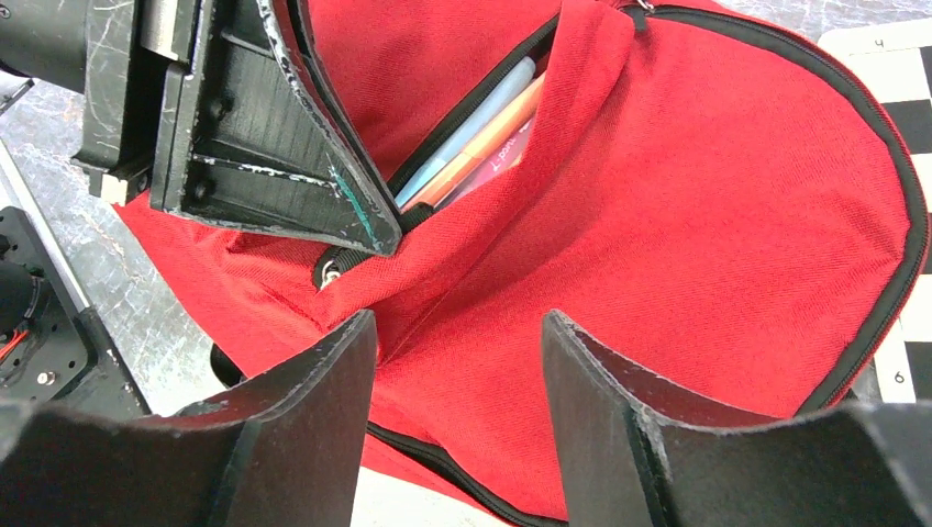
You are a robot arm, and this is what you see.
Q: Check the distance from my fingertips to the black-and-white chequered board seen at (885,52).
A. 66.6 cm
B. 128.4 cm
C. 34.5 cm
A: C
Q: Where is the backpack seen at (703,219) left-right relative to the gripper fingers, and how far?
A. left 12.5 cm
B. right 12.5 cm
A: B
Q: What is the forward (approach-axis) distance from the jaw tips to the backpack?
A. 5.0 cm
B. 29.1 cm
C. 9.0 cm
D. 16.2 cm
A: C
